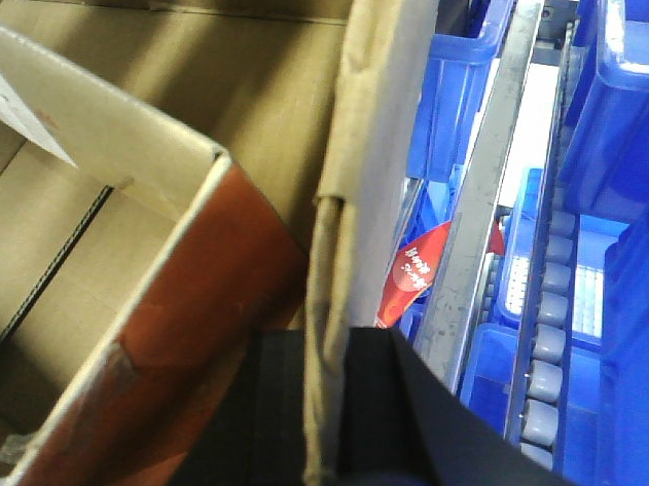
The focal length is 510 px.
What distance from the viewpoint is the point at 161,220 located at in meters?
0.302

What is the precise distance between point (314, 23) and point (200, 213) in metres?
0.236

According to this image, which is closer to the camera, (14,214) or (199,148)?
(199,148)

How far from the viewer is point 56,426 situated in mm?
117

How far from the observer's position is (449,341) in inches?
15.88

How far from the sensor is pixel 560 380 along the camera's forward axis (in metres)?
0.410

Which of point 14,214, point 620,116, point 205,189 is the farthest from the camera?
point 620,116

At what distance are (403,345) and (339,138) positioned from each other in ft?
0.142

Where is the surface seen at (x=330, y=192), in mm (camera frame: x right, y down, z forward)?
(1, -9, 94)

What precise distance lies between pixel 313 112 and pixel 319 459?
0.253 metres

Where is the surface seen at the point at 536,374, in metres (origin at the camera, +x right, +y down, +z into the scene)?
(0.172, 0.107, 0.419)

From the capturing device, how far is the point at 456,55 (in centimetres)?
40.1

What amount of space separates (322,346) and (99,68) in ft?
1.116

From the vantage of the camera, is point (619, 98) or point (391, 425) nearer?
point (391, 425)

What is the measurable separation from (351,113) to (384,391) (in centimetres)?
5.2

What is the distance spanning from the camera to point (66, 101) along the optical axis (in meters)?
0.207

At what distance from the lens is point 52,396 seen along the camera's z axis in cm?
27.7

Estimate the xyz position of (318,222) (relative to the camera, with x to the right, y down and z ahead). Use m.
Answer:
(-0.001, -0.004, 0.094)

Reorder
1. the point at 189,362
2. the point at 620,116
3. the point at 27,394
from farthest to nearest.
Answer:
the point at 620,116 > the point at 27,394 > the point at 189,362

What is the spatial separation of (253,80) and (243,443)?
27.8cm

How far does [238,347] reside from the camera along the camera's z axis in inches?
8.05

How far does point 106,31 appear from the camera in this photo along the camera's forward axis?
368 mm

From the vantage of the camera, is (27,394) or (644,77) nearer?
(27,394)
